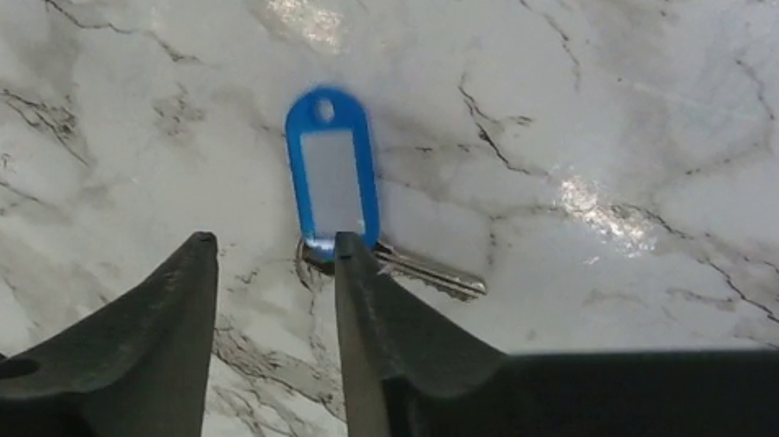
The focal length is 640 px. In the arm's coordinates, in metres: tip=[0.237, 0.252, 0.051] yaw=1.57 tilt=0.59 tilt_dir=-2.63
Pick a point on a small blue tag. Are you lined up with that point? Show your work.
Small blue tag: pixel (325, 124)
Going straight down, the gripper lands at: (317, 188)
Error right in the image ≈ 0.002 m
Error up in the image ≈ 0.019 m
Image right, in the arm's axes = (cos(yaw), sin(yaw)) = (cos(1.57), sin(1.57)) = (0.001, 1.000)
Image up, in the arm's axes = (-sin(yaw), cos(yaw)) = (-1.000, 0.001)
Move = error right × image right + error up × image up = 0.002 × (0.001, 1.000) + 0.019 × (-1.000, 0.001) = (-0.019, 0.002) m
Target = tip + move = (0.237, 0.252) + (-0.019, 0.002) = (0.218, 0.254) m
Length of the move = √((-0.019)² + 0.002²) = 0.019 m
Lined up (within 0.02 m)? 0.019 < 0.02, so yes
